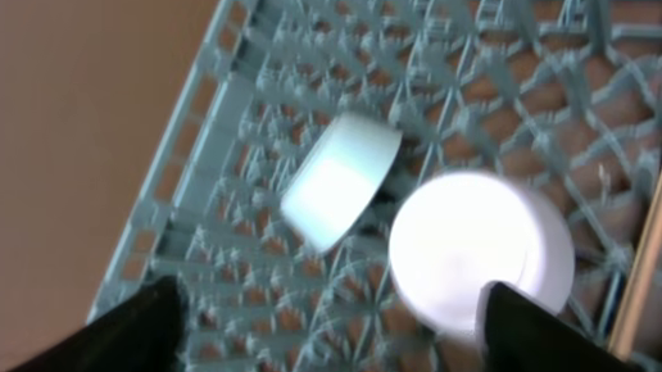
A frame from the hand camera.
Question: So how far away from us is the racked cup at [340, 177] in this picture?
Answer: It's about 0.305 m away.

